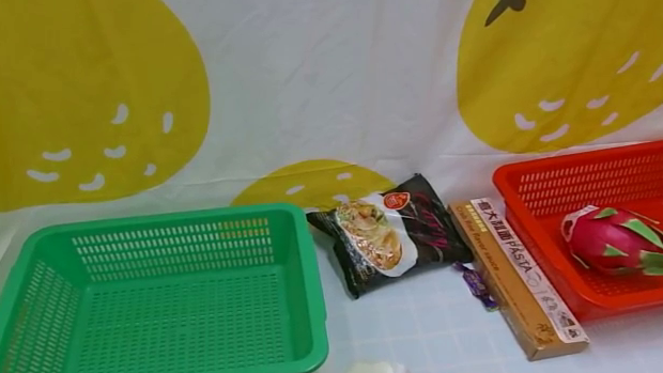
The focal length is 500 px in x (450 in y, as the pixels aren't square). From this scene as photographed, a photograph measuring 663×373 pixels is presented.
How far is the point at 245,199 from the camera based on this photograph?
70.6 centimetres

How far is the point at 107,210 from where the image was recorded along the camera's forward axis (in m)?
0.685

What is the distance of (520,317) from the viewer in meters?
0.588

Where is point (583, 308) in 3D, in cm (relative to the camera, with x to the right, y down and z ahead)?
(30.8, 16.5, 59.3)

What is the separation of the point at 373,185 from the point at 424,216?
0.313 ft

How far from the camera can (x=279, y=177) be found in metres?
0.698

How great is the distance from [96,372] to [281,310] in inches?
9.34

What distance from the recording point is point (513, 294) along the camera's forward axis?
61.4cm

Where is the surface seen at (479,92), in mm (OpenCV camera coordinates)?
(185, -129, 652)

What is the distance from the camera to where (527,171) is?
2.324ft

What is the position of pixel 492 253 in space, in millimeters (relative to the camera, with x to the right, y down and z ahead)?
(219, 102, 672)

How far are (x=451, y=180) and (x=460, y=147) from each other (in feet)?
0.201

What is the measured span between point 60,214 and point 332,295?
386 millimetres

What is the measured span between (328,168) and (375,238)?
0.128 meters

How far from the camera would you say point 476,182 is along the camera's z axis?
0.763 metres

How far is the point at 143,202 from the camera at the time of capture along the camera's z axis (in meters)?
0.688

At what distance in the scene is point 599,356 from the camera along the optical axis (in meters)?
0.571
